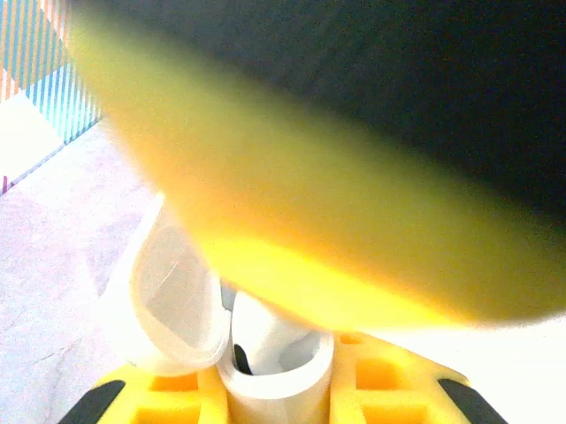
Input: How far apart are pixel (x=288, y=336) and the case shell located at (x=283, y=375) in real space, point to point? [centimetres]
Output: Roughly 0.7cm.
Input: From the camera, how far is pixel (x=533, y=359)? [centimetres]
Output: Looks like 19.5cm.
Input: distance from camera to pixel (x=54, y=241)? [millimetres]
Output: Approximately 351mm.
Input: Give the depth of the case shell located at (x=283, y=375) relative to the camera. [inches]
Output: Looks like 2.2in.
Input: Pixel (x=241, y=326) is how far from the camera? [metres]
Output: Roughly 0.062m.
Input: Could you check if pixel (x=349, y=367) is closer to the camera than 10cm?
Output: yes
